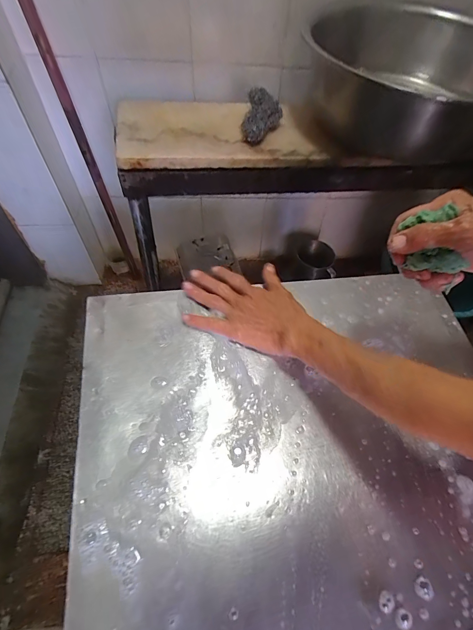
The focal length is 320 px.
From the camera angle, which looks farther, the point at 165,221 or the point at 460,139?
the point at 165,221

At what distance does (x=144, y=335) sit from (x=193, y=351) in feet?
0.220

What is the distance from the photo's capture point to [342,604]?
0.744 feet

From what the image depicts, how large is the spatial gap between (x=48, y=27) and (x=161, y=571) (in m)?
0.907

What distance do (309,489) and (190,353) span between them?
209 millimetres

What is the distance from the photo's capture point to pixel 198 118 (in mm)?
657

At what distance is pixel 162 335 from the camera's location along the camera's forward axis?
40.6 centimetres

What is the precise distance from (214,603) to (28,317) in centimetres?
95.6

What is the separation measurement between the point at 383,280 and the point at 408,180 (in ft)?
1.086

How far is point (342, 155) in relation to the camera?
644 mm

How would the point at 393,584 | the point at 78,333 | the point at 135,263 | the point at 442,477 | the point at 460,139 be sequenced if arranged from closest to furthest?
the point at 393,584 → the point at 442,477 → the point at 460,139 → the point at 78,333 → the point at 135,263

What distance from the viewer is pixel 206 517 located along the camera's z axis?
0.889 feet

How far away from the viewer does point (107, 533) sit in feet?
0.842

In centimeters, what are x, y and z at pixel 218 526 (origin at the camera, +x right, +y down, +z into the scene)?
(-1.8, 20.5, 26.6)

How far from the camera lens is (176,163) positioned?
1.927ft

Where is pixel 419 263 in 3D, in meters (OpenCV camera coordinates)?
(0.174, -0.042, 0.311)

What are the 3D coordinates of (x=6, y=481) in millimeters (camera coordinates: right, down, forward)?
(-516, 381, 660)

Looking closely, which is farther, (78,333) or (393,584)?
(78,333)

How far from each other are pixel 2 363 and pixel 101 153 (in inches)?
26.02

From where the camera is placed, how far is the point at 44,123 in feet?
2.781

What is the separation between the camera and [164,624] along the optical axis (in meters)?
0.215

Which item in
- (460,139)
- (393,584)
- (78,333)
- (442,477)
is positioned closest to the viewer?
(393,584)

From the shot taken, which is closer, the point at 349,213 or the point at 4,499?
the point at 4,499
